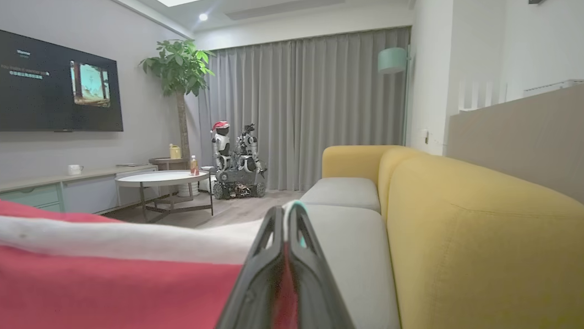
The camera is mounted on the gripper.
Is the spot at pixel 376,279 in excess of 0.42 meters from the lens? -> Yep.
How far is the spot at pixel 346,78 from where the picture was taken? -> Roughly 3.7 meters.
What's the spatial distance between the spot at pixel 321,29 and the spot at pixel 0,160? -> Roughly 3.5 meters.
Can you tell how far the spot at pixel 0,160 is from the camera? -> Roughly 1.8 meters.
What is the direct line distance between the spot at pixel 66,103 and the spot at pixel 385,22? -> Roughly 3.5 meters.
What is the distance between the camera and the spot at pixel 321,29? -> Roughly 3.7 meters.
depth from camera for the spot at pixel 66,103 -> Roughly 2.3 meters.
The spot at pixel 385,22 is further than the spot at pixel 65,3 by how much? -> Roughly 1.1 meters.
